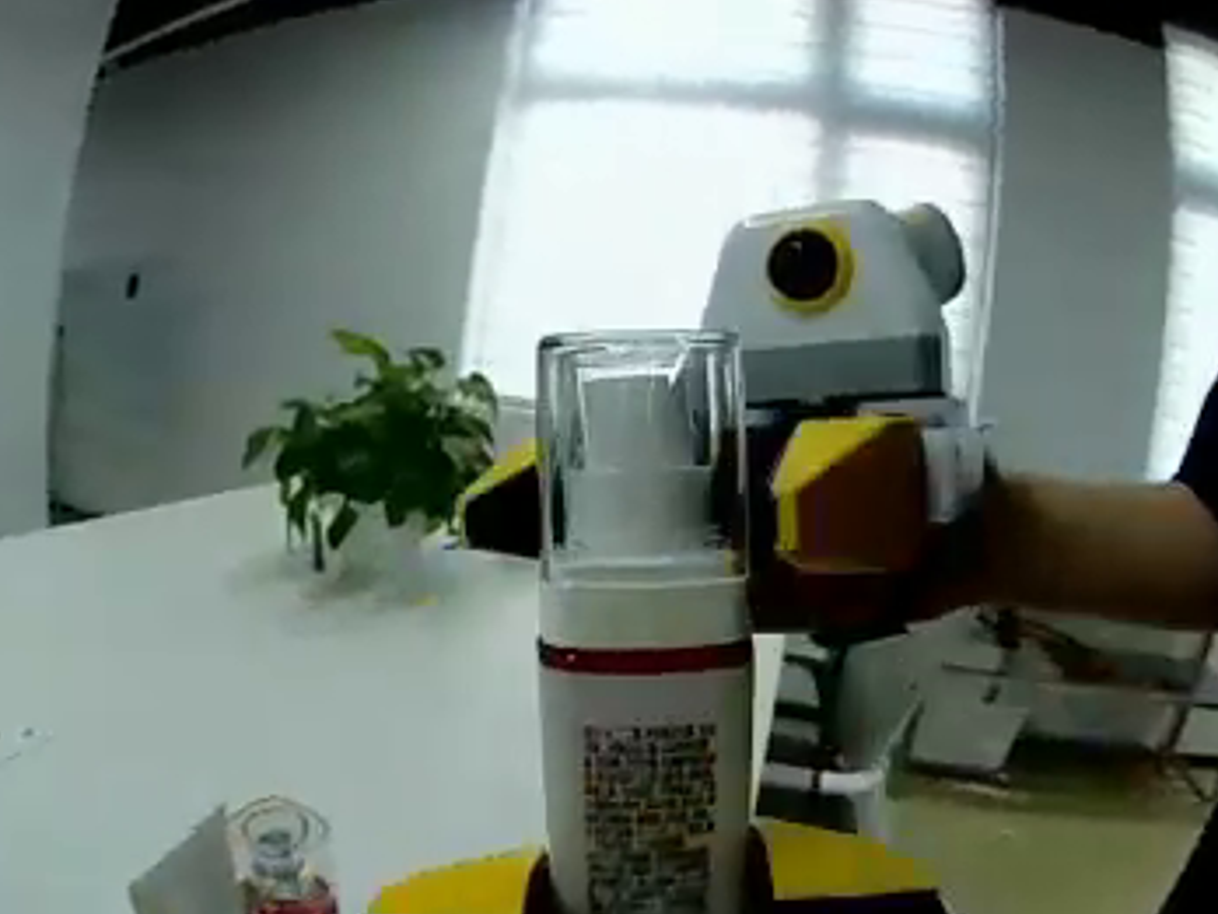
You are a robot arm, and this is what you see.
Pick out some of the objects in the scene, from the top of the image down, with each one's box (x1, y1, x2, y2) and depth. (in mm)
- green potted plant: [242, 329, 497, 571]; 983 mm
- white office chair: [756, 641, 924, 837]; 1202 mm

